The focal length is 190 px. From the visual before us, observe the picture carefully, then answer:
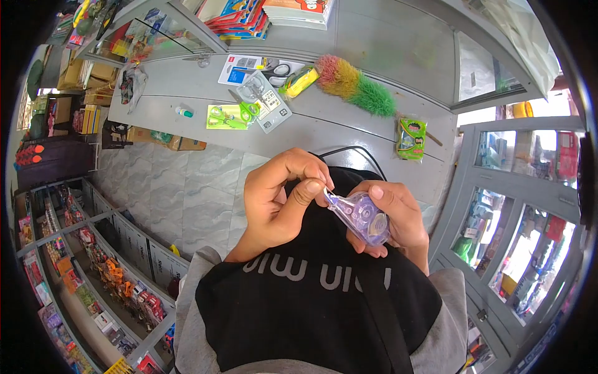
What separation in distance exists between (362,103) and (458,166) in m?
1.222

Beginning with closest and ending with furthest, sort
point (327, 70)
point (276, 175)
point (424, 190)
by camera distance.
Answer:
point (276, 175), point (327, 70), point (424, 190)

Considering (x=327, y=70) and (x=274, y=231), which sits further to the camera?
(x=327, y=70)

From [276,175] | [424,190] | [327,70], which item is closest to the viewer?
[276,175]

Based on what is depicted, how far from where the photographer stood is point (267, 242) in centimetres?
17.0

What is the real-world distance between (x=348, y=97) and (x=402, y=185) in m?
0.345

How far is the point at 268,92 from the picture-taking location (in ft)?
1.572

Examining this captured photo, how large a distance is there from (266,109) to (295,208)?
1.348 ft

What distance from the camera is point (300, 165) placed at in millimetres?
144

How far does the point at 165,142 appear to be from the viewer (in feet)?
3.382

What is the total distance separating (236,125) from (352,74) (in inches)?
13.35

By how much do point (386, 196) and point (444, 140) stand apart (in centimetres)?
47.4

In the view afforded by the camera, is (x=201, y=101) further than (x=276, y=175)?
Yes

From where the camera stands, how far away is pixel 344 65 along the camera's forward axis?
1.306ft

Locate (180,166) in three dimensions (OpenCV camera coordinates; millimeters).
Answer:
(-1083, -138, 1466)

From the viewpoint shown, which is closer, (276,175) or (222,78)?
(276,175)

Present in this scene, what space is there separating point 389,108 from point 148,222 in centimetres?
248.7

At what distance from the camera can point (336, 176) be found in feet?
1.237

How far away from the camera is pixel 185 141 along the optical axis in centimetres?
113.6

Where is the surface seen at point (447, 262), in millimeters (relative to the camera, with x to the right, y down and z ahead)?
(964, 528, 905)

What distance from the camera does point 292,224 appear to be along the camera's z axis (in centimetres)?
15.3

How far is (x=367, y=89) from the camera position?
0.412 m

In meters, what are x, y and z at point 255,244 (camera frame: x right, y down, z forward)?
(-0.047, 0.065, 0.187)
